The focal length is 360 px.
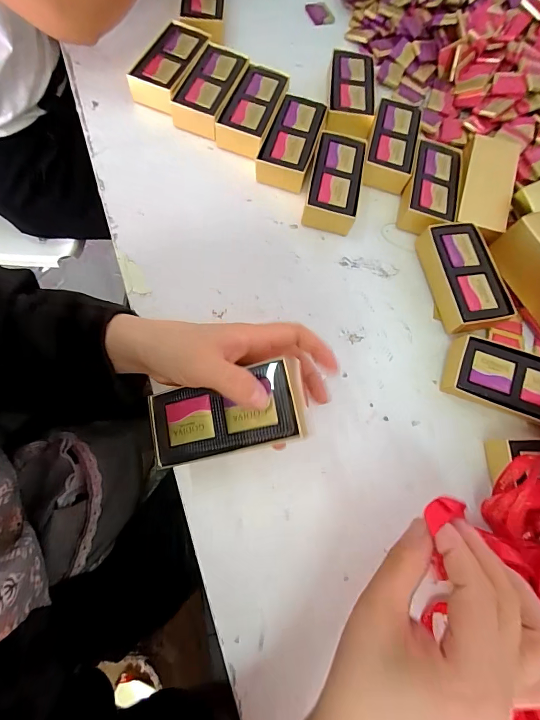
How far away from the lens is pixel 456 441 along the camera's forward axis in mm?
343

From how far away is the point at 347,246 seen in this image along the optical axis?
40.2 centimetres

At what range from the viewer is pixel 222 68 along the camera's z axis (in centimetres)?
43.0

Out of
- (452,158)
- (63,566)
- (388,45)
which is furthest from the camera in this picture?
(388,45)

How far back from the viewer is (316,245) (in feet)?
1.307

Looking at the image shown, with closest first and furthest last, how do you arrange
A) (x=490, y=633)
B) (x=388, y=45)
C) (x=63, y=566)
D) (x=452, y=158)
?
1. (x=490, y=633)
2. (x=63, y=566)
3. (x=452, y=158)
4. (x=388, y=45)

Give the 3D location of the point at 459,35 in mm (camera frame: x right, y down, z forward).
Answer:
(270, -462, 510)

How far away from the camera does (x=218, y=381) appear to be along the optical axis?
8.77 inches

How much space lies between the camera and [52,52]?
1.774ft

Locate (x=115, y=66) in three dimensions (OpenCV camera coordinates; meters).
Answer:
(-0.194, -0.368, 0.450)

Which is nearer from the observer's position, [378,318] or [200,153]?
[378,318]

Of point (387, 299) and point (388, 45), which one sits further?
point (388, 45)

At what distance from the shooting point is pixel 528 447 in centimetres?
31.8

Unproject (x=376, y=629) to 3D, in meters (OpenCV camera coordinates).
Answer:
(0.051, 0.129, 0.171)

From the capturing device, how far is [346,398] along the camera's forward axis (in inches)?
13.59

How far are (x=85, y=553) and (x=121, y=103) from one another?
20.06 inches

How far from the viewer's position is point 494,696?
5.59 inches

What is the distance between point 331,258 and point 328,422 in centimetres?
18.2

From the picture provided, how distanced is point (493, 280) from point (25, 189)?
2.390ft

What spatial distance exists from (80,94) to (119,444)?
424 millimetres

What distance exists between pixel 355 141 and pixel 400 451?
0.349m

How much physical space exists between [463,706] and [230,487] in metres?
0.204

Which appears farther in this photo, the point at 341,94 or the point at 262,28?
the point at 262,28
